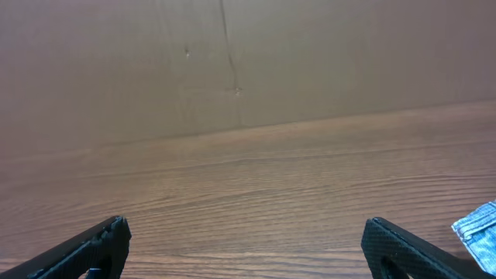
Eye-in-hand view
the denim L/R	Right
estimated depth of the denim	21.0cm
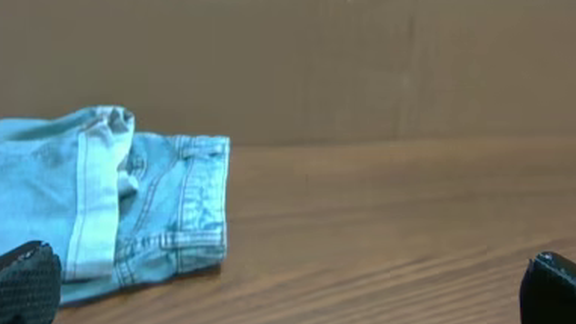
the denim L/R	Left
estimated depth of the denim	41.4cm
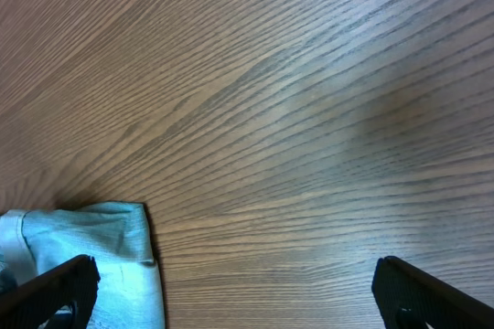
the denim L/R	Left
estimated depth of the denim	34.6cm
